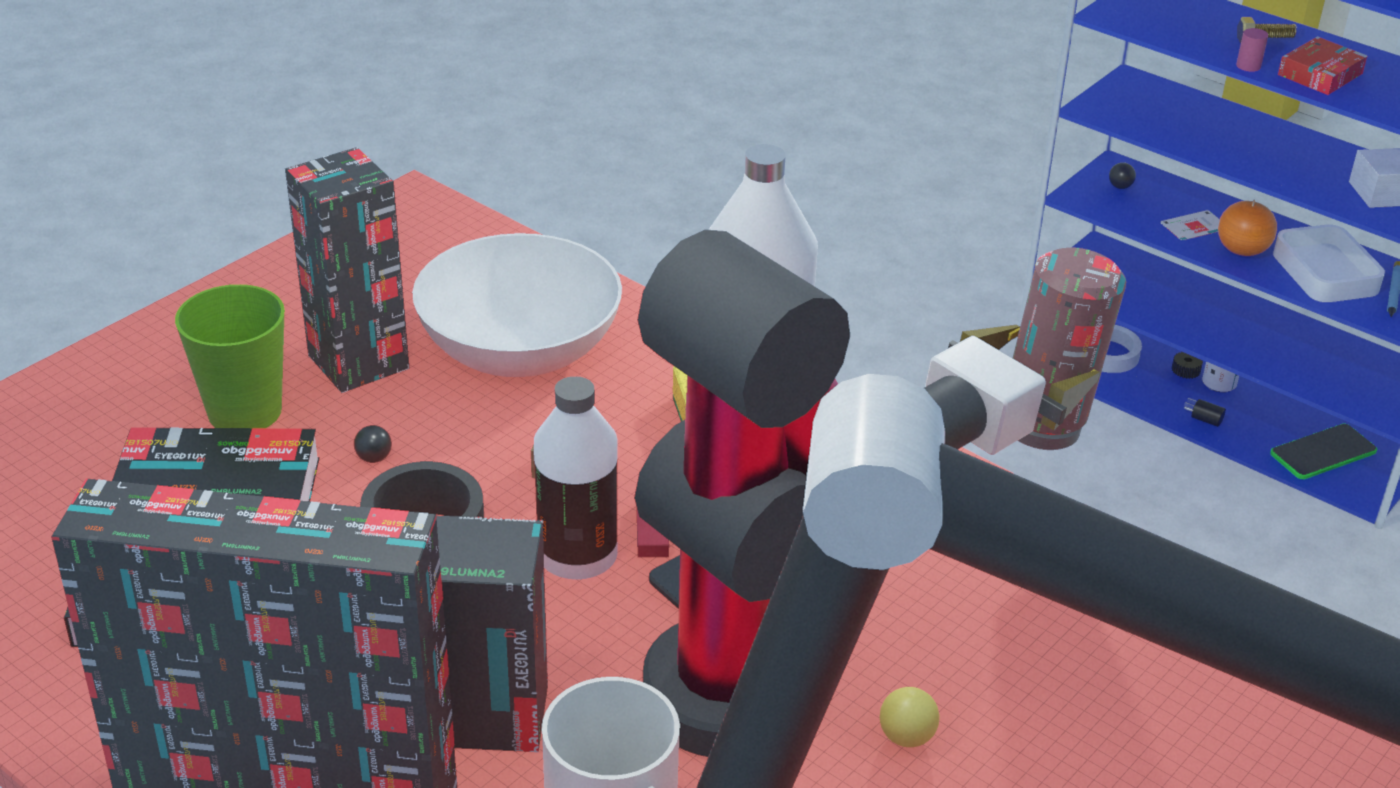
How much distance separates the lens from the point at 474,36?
3852 mm

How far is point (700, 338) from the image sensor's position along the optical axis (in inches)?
45.41

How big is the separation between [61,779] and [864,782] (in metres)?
0.560

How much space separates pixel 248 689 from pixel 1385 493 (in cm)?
195.0

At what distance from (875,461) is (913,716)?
57.1 cm

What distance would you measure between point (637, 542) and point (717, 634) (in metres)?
0.218

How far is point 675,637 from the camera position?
139.3cm

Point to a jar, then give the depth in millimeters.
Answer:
[1068,330], 1431 millimeters

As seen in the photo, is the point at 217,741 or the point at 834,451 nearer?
the point at 834,451

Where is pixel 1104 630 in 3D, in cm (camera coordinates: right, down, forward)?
(31.2, 18.3, 146.1)

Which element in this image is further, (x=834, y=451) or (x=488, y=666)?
(x=488, y=666)

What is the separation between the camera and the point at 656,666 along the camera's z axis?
4.493ft

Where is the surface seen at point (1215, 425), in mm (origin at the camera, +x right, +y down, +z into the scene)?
(781, 48, 2866)

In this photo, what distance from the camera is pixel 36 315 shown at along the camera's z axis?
119.62 inches

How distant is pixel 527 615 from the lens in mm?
1265

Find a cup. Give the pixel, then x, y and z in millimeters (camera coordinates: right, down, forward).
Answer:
[239,368], at (-382, -21, 1572)

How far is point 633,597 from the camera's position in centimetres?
147.6

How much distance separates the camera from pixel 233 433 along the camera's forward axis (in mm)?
1575

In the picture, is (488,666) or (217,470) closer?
(488,666)
